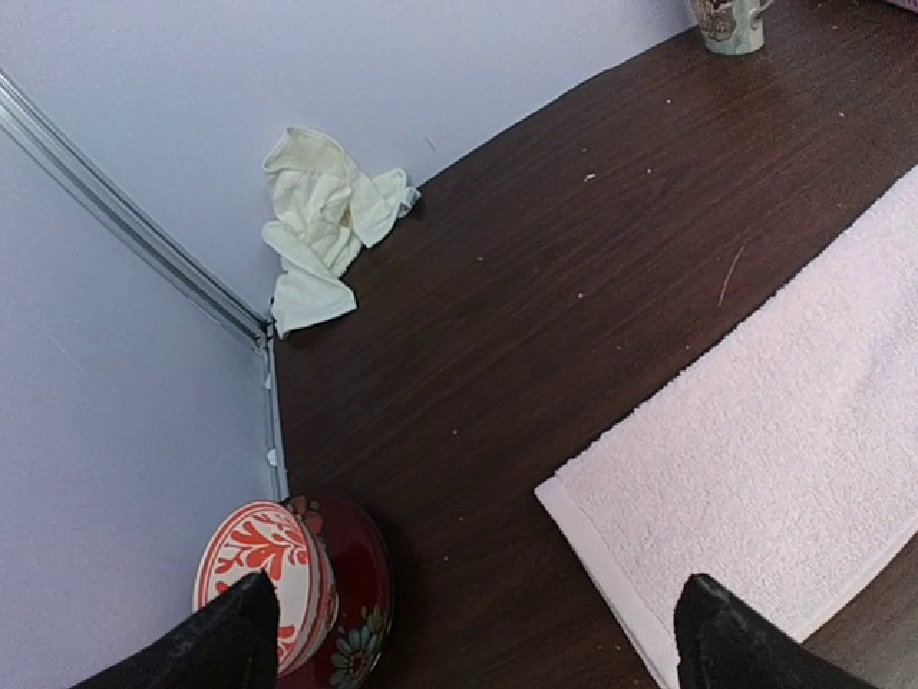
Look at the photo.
### How far do the fingertips need to slide left or right to match up with the pink towel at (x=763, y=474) in millimetres?
148 mm to the right

### If the hand keeps moving straight where it points, how far until the fingertips are level with the pink towel in millimetres?
Roughly 108 mm

